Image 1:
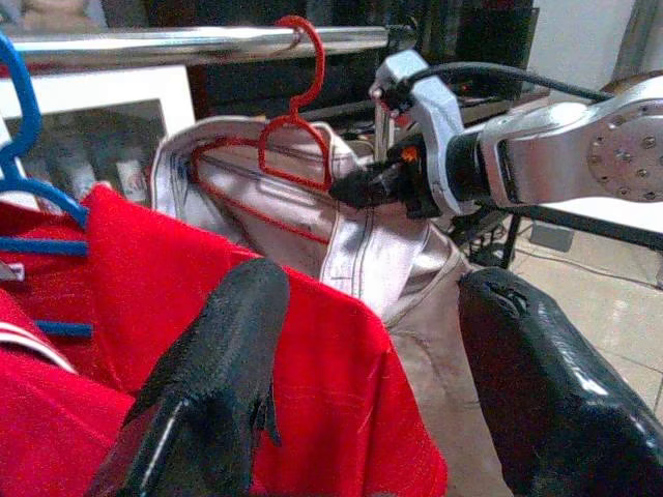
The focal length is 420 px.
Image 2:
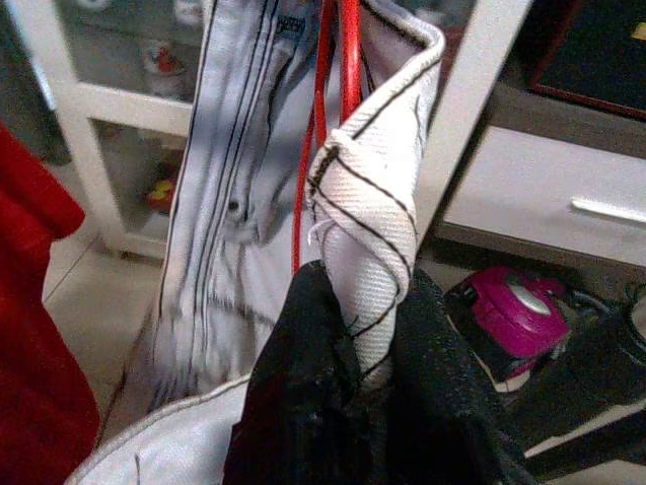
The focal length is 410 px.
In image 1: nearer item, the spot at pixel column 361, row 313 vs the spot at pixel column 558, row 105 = the spot at pixel column 361, row 313
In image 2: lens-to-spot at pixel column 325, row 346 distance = 0.060 m
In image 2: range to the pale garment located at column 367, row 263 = 0.061 m
